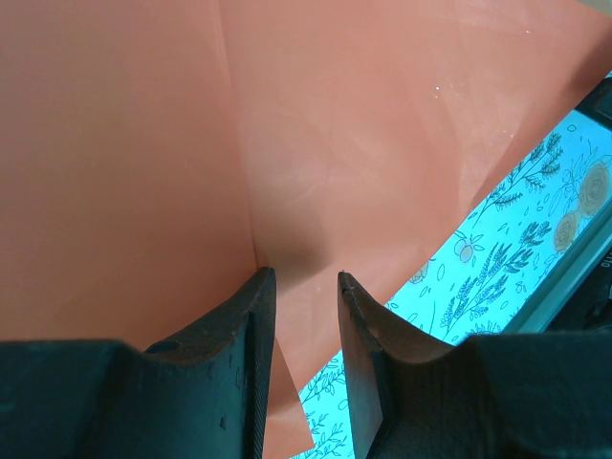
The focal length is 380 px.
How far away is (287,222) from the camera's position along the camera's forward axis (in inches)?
6.00

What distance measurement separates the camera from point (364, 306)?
0.102 m

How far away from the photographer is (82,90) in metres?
0.109

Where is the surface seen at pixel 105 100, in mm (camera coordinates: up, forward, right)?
(39, 113, -60)

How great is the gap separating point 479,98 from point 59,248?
7.77 inches

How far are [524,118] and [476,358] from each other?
0.226 m

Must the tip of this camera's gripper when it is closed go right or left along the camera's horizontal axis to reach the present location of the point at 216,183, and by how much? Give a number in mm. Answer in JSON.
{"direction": "left", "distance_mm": 32}

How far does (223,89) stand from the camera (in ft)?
0.420

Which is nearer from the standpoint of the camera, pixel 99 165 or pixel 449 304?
pixel 99 165

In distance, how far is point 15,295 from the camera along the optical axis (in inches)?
4.51

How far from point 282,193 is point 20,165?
8.4 centimetres

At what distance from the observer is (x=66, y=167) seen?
11.2cm

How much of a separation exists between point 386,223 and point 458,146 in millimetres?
59

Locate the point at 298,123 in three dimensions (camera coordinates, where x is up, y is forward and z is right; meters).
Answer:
(0.041, 0.144, -0.001)

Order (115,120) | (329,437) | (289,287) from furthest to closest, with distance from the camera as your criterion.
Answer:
(329,437)
(289,287)
(115,120)

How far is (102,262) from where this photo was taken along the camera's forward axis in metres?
0.124

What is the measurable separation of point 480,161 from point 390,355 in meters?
0.173

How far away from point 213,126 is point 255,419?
0.305 feet

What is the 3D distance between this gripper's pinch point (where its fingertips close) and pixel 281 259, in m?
0.014

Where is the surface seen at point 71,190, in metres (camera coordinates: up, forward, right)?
(0.012, 0.114, -0.071)

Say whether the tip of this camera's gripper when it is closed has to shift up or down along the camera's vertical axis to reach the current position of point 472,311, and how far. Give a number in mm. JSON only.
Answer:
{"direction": "down", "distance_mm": 32}

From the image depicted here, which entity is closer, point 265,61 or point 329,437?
point 265,61

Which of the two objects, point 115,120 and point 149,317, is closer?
point 115,120

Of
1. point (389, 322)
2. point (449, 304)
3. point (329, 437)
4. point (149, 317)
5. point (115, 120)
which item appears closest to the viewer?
point (389, 322)

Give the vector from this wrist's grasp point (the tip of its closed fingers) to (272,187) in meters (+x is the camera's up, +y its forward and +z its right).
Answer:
(0.035, -0.004, -0.013)

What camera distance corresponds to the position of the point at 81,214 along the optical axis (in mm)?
117

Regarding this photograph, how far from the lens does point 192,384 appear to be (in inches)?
1.84
